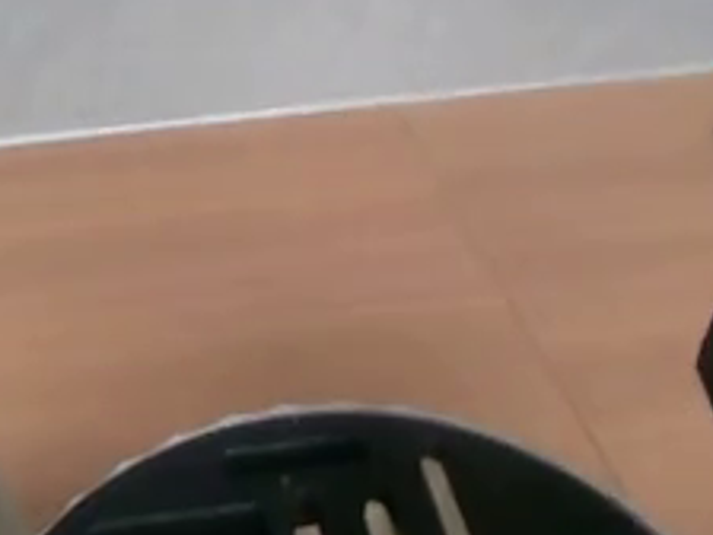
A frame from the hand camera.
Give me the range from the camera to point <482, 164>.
26.5 inches.

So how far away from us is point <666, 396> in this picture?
20.1 inches.

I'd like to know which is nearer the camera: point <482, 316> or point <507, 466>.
Point <507, 466>.

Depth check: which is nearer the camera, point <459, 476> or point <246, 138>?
Point <459, 476>.

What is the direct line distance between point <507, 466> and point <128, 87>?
19.9 inches.

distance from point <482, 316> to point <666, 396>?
3.9 inches.

